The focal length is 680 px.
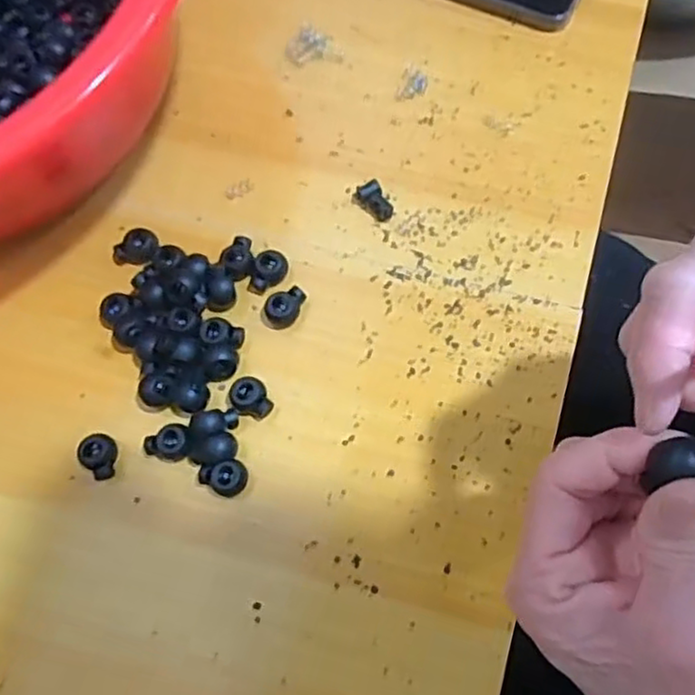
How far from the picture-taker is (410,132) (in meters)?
0.396

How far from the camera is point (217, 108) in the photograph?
0.413 m

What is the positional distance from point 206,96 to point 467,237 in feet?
0.585

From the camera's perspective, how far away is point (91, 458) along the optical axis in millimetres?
342

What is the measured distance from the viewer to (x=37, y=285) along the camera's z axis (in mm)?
390

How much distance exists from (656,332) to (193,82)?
1.106 ft

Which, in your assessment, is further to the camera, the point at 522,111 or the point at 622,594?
the point at 522,111

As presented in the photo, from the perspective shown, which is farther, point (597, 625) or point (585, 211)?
point (585, 211)

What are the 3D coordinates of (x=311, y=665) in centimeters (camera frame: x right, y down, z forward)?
(-1.5, 14.3, 30.2)

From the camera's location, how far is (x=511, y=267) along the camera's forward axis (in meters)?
0.359

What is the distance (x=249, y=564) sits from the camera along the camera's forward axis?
0.323m

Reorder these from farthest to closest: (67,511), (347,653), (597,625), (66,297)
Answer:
(66,297) > (67,511) > (347,653) > (597,625)

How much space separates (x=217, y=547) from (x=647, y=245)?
76.6 centimetres

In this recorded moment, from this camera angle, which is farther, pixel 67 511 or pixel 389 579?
pixel 67 511

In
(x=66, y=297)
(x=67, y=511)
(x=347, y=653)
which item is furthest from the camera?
(x=66, y=297)

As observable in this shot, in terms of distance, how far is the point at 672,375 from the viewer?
0.176m

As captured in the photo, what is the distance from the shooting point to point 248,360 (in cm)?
36.1

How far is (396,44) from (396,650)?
33.9 cm

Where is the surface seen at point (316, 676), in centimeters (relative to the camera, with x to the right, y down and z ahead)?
(-1.3, 14.7, 30.0)

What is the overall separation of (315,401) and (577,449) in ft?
0.550

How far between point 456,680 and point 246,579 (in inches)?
4.19

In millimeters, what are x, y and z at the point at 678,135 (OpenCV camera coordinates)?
(346, -220, 682)

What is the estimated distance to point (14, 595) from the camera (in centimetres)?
33.4
